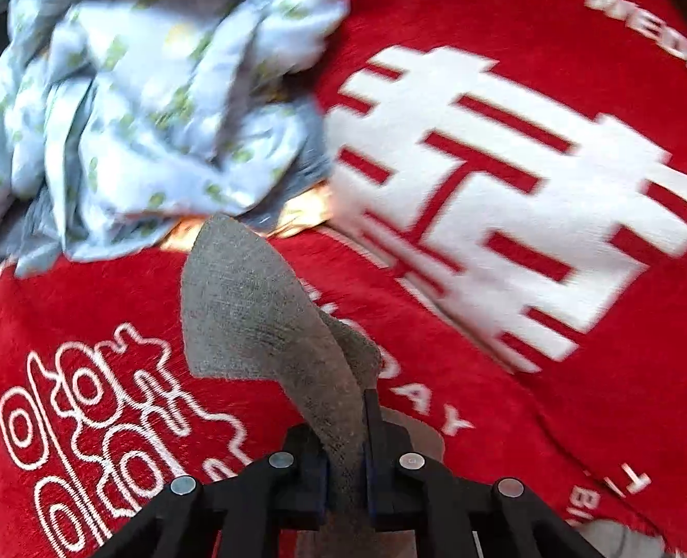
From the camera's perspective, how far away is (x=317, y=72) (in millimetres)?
327

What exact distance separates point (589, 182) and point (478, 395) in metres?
0.205

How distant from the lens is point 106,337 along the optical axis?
0.636 feet

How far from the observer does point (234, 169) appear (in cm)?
28.0

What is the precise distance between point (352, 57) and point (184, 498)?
40.1 cm

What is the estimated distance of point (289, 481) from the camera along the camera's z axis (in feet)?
0.227

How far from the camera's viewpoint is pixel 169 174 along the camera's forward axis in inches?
9.41

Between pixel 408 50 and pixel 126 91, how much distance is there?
0.905 ft

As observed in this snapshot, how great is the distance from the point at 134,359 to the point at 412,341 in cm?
23.2

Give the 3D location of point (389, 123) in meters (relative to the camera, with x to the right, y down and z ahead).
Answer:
(0.044, -0.152, 0.283)

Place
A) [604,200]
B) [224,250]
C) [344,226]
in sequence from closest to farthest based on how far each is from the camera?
[224,250]
[604,200]
[344,226]

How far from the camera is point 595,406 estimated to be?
8.07 inches

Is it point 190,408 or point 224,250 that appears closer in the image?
point 224,250

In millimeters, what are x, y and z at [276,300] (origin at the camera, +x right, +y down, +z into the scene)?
(-19, 6, 89)

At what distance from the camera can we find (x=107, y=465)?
13.0 centimetres

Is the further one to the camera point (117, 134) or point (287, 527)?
point (117, 134)

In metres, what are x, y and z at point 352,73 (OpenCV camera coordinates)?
(0.009, -0.233, 0.305)

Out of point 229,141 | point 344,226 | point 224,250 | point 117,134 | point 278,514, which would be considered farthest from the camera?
point 344,226

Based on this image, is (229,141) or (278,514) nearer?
(278,514)

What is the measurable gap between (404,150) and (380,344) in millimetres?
177

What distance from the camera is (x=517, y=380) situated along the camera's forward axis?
0.889ft

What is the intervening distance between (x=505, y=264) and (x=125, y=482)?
0.314 metres

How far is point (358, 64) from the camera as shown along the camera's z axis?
30.2 centimetres
